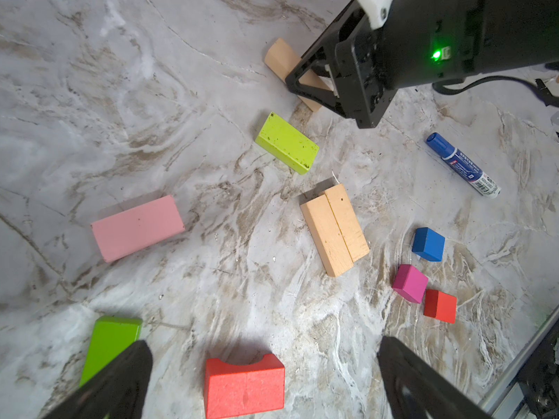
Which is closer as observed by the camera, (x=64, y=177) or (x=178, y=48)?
(x=64, y=177)

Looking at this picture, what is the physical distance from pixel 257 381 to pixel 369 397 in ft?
0.463

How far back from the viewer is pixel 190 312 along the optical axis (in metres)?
0.194

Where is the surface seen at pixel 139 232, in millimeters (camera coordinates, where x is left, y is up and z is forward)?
(108, -17, 176)

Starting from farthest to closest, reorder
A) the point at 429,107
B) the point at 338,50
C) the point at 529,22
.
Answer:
1. the point at 429,107
2. the point at 338,50
3. the point at 529,22

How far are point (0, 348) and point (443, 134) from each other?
19.74 inches

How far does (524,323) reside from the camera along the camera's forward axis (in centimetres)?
35.2

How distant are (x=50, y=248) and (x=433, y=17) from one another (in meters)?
0.294

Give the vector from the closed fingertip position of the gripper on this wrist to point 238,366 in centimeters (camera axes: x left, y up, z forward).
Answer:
(2.7, -6.2, 9.0)

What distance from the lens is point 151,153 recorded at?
0.203m

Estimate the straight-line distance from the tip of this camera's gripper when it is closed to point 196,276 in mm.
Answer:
127

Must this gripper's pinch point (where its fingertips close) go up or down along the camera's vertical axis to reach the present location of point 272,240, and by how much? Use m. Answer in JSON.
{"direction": "up", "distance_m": 0.026}

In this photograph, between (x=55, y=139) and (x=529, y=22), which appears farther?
(x=55, y=139)

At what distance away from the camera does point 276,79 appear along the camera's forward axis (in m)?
0.264

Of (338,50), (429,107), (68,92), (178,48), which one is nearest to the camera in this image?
(338,50)

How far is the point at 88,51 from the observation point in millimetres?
198

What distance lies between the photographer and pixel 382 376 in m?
0.092

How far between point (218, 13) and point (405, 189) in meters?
0.281

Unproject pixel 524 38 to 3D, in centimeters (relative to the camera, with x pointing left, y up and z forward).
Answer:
(-12.4, 8.1, 13.3)

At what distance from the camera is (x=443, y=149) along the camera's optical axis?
1.065 ft

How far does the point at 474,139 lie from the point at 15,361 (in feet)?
1.832

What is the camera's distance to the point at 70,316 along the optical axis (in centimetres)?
16.3

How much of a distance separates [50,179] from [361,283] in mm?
295

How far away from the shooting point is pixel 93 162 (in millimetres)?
185

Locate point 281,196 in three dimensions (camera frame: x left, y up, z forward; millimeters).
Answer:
(-1, 12, 242)

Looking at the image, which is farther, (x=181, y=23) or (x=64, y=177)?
(x=181, y=23)

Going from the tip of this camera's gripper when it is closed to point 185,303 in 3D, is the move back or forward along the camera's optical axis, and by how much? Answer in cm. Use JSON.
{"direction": "forward", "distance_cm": 10.2}
